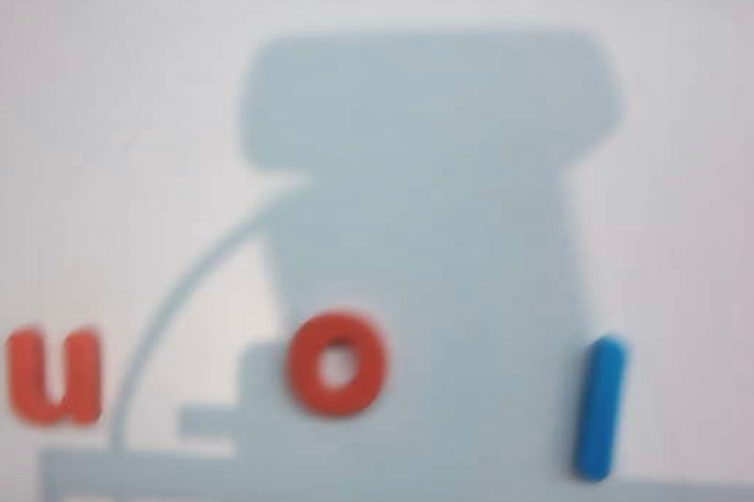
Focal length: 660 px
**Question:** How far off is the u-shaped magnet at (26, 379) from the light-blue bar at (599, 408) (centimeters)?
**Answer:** 13.9 cm.

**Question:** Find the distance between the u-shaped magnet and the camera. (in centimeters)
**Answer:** 16.6 cm.

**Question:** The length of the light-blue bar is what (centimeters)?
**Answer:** 3.4 cm.

